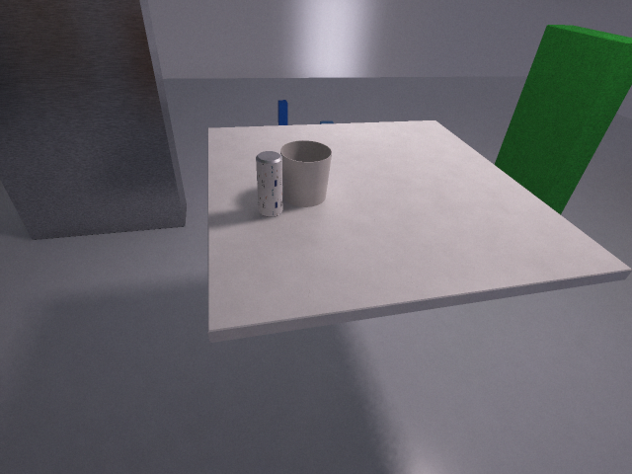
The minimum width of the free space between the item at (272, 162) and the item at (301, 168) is 2.2cm.
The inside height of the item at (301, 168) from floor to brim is 10.6cm.
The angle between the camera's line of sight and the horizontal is 37°.
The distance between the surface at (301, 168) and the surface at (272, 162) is 7.9cm.
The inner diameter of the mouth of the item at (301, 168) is 11.0cm.
